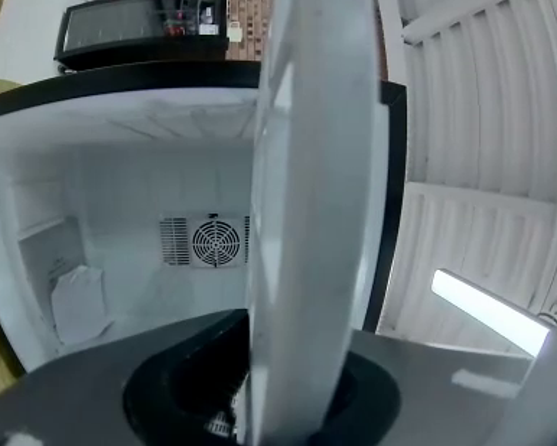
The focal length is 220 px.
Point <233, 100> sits 14 cm from the camera.
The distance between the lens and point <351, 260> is 5 cm.
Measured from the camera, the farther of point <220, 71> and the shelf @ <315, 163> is point <220, 71>.
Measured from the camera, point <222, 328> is 9 cm away.
